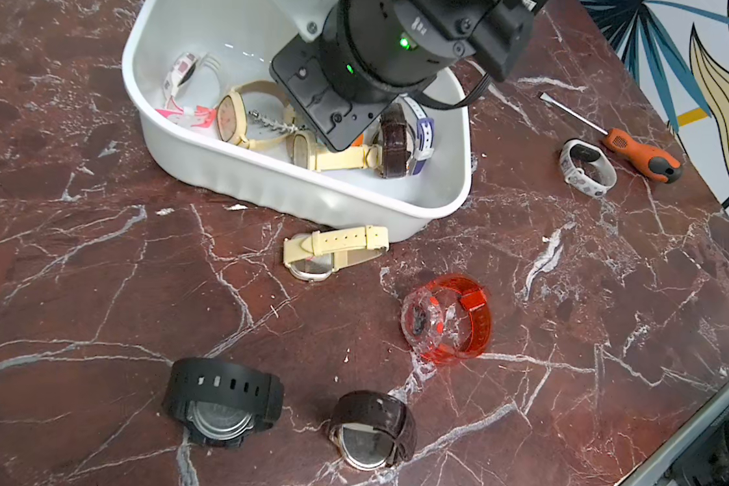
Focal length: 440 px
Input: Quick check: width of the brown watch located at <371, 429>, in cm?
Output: 5.2 centimetres.
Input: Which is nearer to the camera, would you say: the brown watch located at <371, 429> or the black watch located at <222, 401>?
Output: The black watch.
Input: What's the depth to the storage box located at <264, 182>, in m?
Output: 0.291 metres.
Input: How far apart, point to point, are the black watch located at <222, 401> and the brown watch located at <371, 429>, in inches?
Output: 3.9 inches.
